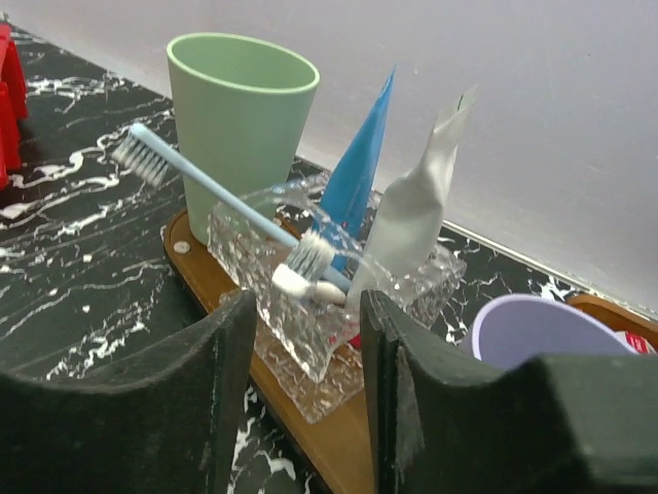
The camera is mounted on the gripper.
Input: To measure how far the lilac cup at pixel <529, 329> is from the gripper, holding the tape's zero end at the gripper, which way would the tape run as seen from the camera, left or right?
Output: right
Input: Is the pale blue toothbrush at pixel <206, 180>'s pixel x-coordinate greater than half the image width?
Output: no
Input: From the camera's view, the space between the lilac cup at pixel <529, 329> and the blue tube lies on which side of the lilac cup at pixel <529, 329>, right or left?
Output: left
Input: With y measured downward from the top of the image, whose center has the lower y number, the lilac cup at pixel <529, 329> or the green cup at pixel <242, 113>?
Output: the green cup
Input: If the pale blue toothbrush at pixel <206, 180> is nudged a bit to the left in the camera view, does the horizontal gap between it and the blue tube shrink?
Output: no
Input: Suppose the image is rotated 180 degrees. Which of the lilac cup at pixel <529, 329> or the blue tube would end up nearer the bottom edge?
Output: the blue tube
